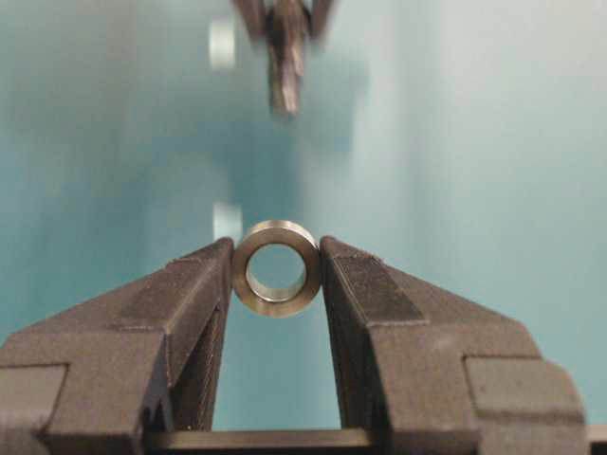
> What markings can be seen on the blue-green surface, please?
Soft, pale, blurry streaks and patches
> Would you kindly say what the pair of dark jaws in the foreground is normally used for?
They are normally used to grasp and hold things.
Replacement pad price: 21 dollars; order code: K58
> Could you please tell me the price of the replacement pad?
The replacement pad costs 21 dollars.
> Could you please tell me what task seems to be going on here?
Gripping a small ring-shaped object
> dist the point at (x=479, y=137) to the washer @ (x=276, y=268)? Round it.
11 cm
